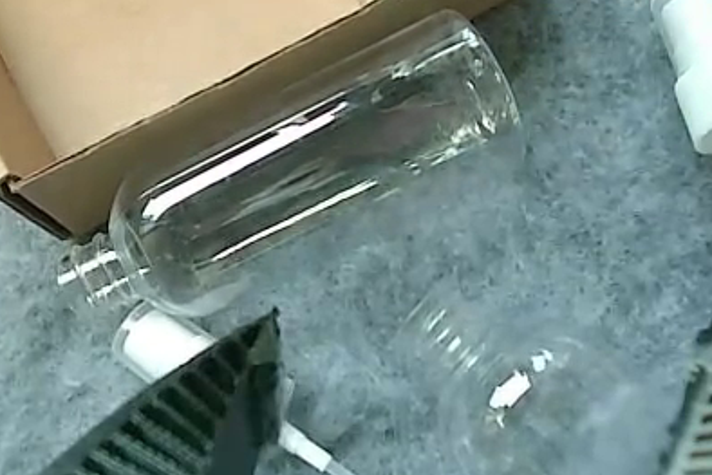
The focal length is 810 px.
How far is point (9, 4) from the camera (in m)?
0.243
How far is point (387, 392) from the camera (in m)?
0.196
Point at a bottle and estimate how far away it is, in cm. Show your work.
Pixel: (416, 102)
Edge pixels: (82, 283), (501, 74)
Span in the image = sqrt((501 - 82)^2 + (283 - 74)^2) = 468 px
Physical span ≈ 10.8 cm
Distance = focal length * physical span / span in the image = 810 * 10.8 / 468 = 18.7 cm
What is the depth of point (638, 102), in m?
0.208
